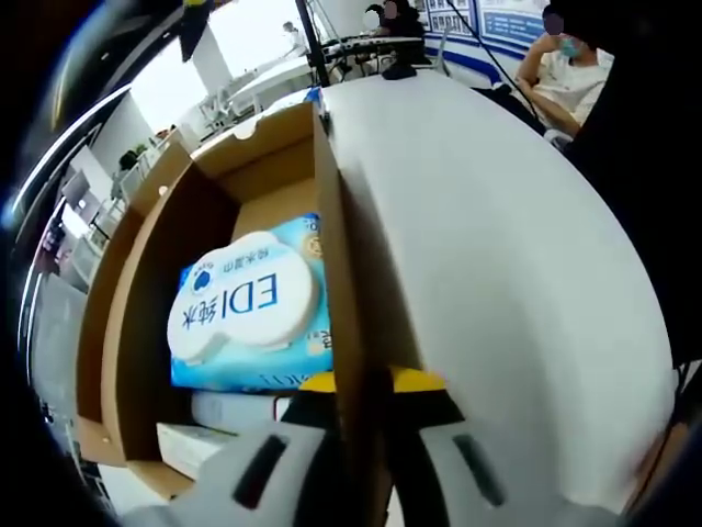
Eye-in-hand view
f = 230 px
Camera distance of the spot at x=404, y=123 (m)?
0.282 m

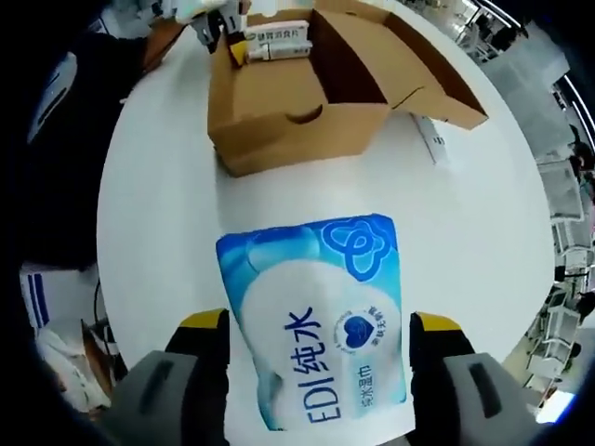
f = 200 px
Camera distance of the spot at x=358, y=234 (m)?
0.094 m

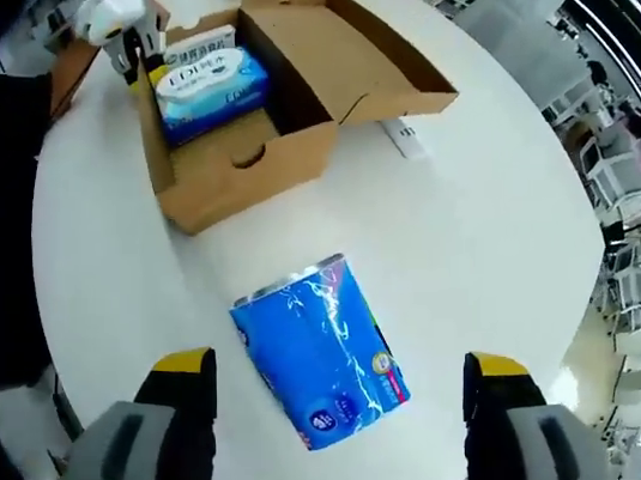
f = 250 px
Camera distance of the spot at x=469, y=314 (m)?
0.249 m

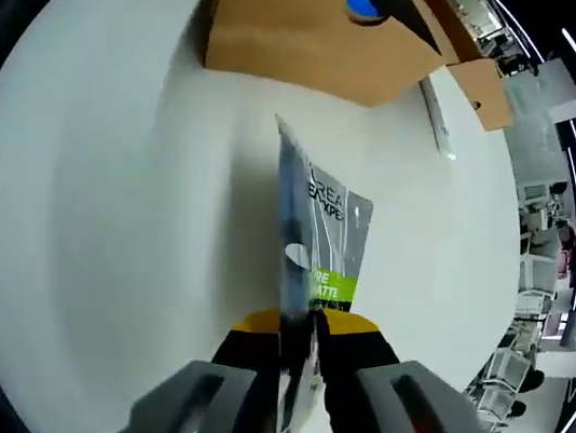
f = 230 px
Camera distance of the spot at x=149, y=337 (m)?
0.106 m

